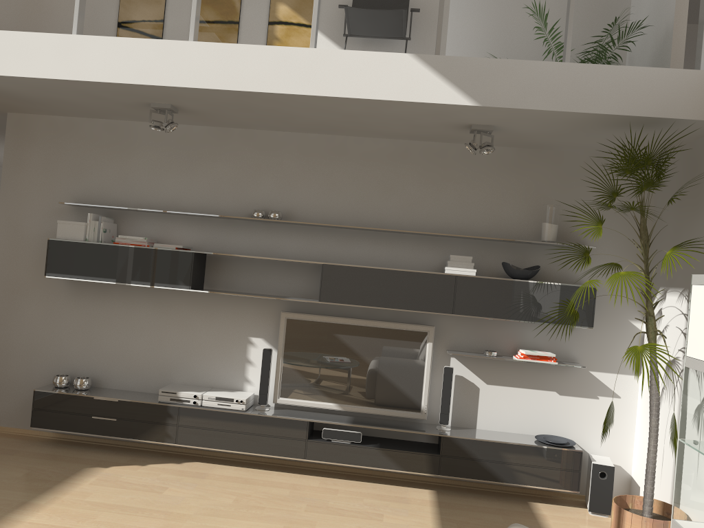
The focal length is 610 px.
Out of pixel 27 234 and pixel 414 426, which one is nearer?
pixel 414 426

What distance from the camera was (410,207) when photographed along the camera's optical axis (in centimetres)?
488

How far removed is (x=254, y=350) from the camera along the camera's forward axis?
4974 mm

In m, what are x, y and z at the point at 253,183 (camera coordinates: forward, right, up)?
(5.00, -0.81, 0.66)

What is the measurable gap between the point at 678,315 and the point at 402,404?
6.78 feet

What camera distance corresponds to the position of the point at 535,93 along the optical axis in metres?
3.73

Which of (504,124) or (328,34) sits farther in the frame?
(328,34)

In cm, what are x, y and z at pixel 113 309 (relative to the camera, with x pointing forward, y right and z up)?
(508, -199, -38)

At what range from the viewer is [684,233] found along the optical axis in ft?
13.6

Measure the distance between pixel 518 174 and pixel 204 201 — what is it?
254cm

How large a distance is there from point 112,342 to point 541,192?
370 centimetres

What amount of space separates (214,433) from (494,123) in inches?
121

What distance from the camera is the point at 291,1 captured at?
499 cm

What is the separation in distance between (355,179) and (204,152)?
1.27m

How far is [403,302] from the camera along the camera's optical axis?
15.0ft

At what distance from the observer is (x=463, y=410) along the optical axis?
482 cm

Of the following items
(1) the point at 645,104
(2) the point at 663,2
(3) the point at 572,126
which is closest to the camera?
(1) the point at 645,104

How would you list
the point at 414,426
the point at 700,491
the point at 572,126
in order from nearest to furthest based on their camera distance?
the point at 700,491
the point at 572,126
the point at 414,426

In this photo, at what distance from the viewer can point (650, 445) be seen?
379cm

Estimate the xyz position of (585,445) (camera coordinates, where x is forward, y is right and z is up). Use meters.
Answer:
(4.73, 1.81, -1.41)

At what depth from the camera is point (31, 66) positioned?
4020 mm

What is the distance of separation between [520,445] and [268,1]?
13.2 ft

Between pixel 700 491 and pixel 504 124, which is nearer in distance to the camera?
pixel 700 491
